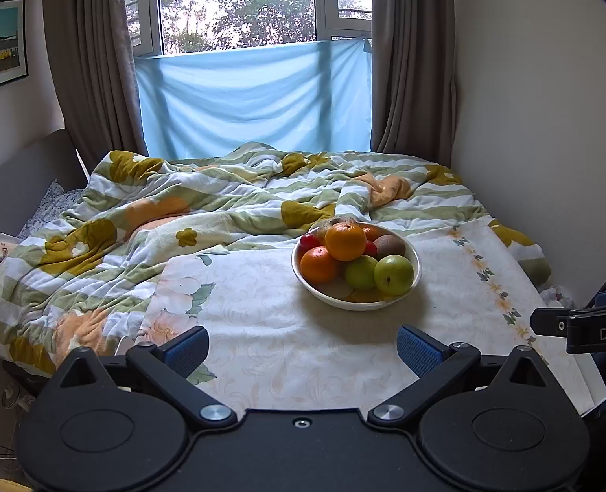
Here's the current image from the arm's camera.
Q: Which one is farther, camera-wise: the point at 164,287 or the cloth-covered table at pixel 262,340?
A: Probably the point at 164,287.
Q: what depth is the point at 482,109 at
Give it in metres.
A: It's roughly 1.040m from the lens.
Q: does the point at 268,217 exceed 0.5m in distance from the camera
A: yes
